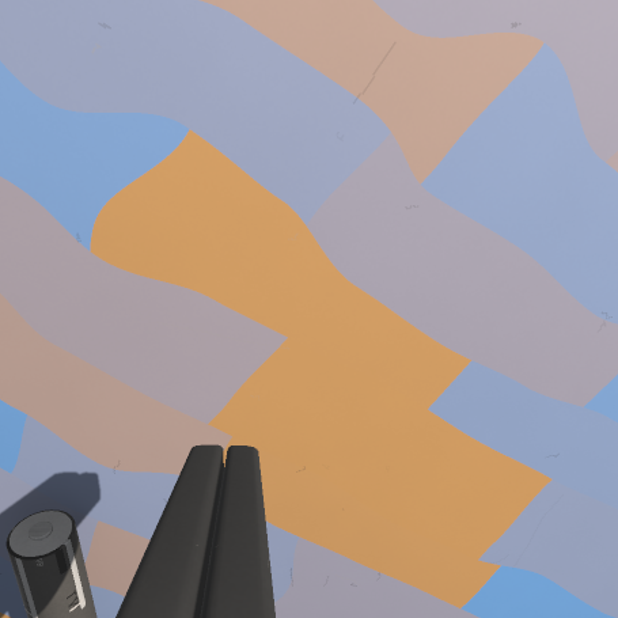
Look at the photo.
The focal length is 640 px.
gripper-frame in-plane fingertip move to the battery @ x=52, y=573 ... 5.2cm to the left, then 6.4cm down
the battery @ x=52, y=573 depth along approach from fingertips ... 2.9cm
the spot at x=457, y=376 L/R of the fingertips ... right
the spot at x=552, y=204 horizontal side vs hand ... right
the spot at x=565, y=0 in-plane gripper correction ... 6.6cm to the right, then 7.4cm up
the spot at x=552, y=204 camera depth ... 14.5cm
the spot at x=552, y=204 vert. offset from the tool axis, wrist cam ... 3.2cm up
